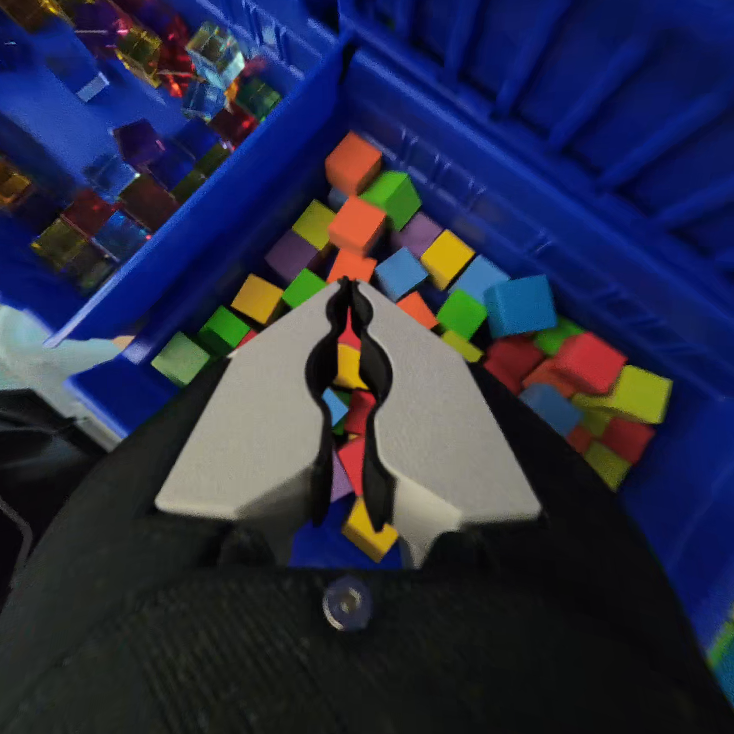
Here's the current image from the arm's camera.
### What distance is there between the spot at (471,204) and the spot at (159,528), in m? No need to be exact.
0.22 m.

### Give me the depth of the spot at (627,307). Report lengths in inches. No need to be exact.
9 in.

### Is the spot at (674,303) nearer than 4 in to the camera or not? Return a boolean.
False

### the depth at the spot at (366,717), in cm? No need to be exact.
5 cm.

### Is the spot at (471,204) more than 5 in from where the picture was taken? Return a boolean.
True

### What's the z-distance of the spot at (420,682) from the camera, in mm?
48 mm.

